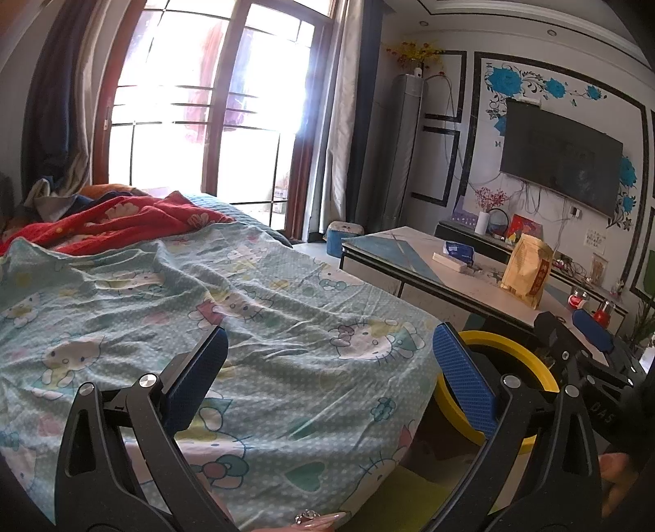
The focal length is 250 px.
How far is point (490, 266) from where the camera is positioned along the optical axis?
3.670ft

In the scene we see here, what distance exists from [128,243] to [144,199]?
226 mm

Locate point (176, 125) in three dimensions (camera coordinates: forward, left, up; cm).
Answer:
(127.8, 100.9, 90.7)

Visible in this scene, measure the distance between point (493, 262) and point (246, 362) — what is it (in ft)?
4.60

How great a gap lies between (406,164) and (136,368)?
2.48 m

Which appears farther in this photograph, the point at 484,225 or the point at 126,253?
the point at 484,225

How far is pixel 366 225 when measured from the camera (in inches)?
98.59

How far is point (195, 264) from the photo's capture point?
39.0cm

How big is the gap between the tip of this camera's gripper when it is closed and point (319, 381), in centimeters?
12.1

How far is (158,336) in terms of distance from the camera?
22.9 centimetres

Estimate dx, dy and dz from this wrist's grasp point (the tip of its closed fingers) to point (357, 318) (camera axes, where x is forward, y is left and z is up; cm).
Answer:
(20.6, -4.1, -4.3)

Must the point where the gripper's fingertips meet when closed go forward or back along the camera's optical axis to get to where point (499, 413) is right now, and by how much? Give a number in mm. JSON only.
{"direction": "back", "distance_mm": 77}

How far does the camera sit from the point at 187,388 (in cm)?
6.7

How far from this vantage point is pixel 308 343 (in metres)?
0.28

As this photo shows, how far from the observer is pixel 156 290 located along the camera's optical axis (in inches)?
12.07

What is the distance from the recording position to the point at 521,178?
164.0 cm

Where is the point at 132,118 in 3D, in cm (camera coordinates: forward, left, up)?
(102.9, 122.5, 89.6)

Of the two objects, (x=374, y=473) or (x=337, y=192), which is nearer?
(x=374, y=473)

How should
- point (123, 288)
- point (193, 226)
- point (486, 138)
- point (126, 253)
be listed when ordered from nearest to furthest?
point (123, 288)
point (126, 253)
point (193, 226)
point (486, 138)

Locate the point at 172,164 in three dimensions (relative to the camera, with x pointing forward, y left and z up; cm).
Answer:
(138.3, 105.3, 65.6)

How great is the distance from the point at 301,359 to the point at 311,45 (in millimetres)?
2430

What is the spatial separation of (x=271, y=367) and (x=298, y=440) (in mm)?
84

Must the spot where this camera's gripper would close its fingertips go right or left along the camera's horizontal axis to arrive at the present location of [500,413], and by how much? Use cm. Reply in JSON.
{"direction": "right", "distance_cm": 5.4}

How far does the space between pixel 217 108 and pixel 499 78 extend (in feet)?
8.38

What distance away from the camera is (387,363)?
0.26 m

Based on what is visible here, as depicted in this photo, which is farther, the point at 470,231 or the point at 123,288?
the point at 470,231

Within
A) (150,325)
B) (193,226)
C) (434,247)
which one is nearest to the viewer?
(150,325)
